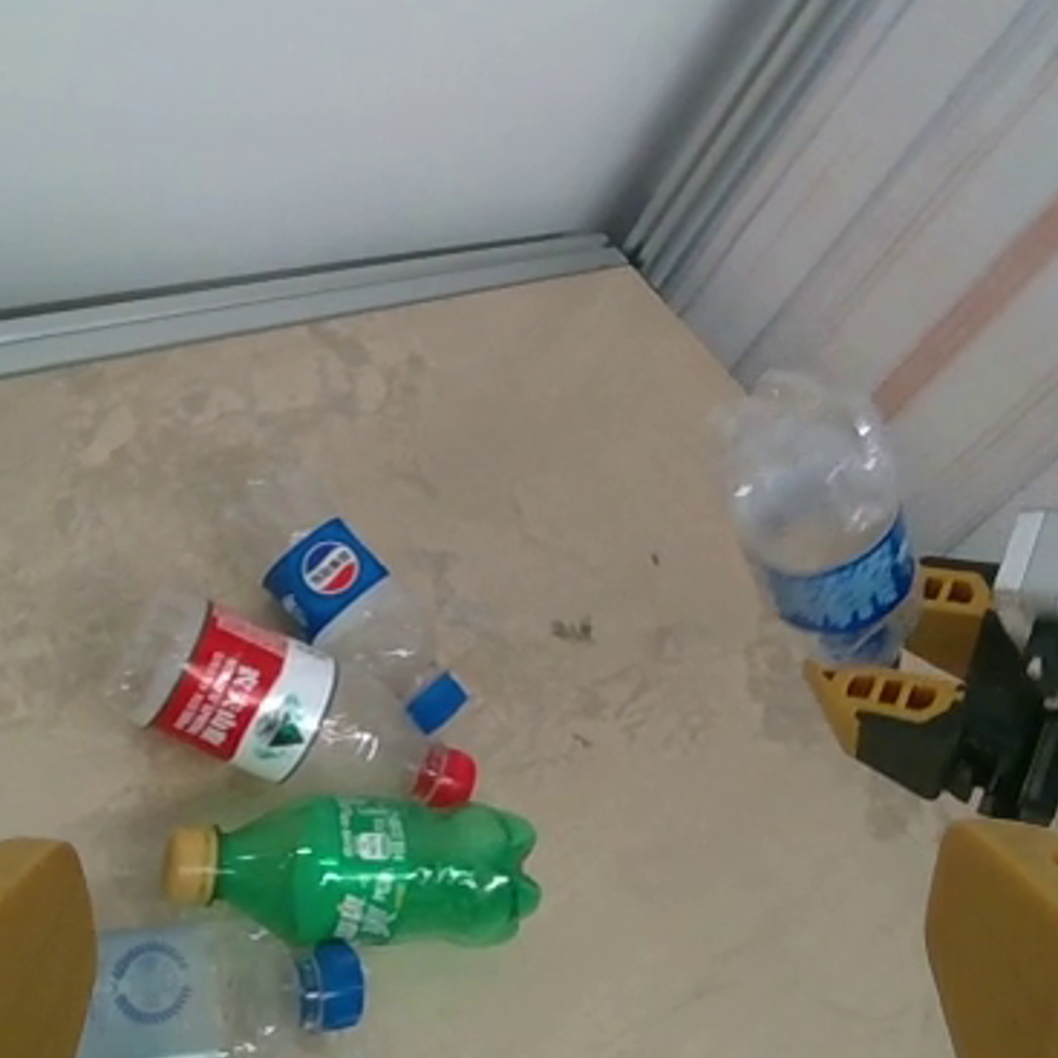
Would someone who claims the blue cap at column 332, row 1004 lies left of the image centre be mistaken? no
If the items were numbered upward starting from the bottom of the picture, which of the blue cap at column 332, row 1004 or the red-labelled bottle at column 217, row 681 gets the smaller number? the blue cap
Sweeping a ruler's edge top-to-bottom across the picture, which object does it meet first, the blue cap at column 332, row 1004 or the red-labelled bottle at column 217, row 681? the red-labelled bottle
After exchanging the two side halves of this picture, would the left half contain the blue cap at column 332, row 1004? no
